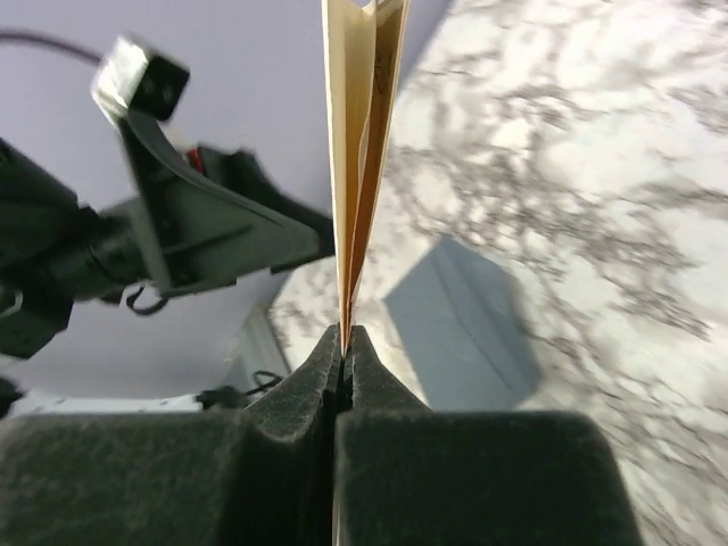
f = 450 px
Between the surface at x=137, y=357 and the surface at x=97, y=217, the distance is 618 mm.
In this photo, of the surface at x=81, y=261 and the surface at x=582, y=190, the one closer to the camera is the surface at x=81, y=261.
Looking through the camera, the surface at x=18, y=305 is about 293 mm away.
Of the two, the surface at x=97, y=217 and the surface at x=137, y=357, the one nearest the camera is the surface at x=97, y=217.
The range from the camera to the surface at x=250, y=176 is 341 mm.
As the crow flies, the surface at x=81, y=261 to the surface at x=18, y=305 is 53 mm.
